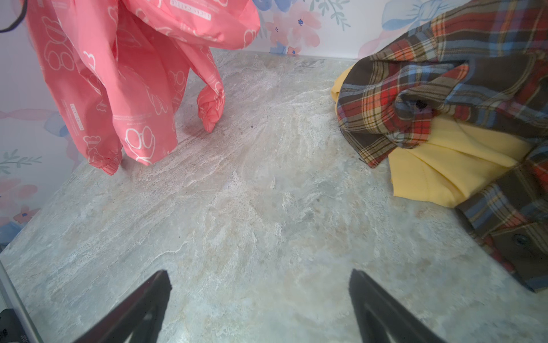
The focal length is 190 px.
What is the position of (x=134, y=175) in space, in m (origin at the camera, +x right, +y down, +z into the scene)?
(-0.284, 0.009, 0.437)

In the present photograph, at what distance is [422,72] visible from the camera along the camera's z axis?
222 mm

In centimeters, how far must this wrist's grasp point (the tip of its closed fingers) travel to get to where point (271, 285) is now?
20.0

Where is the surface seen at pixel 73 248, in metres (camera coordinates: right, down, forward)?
(-0.372, 0.145, 0.384)

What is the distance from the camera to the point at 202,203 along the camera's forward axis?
35.7 centimetres

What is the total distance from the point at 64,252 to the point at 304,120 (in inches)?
21.42

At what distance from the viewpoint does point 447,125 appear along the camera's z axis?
272 millimetres

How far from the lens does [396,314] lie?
2.51 inches

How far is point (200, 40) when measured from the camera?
0.224 metres

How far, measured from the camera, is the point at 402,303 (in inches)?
8.83

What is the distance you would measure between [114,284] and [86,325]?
63mm

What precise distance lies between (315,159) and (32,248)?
2.030ft

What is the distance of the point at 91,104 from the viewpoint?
1.056 feet

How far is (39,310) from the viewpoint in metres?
0.339

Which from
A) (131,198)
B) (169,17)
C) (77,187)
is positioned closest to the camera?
(169,17)

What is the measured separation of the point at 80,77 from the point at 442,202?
0.547 metres

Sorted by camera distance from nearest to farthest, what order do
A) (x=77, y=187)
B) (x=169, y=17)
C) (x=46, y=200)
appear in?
1. (x=169, y=17)
2. (x=77, y=187)
3. (x=46, y=200)

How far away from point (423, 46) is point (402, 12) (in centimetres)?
19.8

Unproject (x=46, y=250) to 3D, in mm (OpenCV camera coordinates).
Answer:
(-446, 155, 401)

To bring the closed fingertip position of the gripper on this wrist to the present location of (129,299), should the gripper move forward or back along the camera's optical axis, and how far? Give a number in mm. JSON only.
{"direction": "back", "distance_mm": 21}

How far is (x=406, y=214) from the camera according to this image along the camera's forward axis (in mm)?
266

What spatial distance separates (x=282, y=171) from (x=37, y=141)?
0.604m

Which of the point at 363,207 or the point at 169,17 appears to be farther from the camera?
the point at 363,207

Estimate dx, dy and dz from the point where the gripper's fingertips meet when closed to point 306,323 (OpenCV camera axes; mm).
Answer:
(60, 127, 144)

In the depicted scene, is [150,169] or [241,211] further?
[150,169]

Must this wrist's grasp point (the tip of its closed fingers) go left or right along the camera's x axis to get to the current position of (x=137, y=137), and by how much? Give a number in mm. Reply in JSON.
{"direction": "left", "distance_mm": 149}

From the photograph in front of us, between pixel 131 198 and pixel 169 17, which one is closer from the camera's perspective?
pixel 169 17
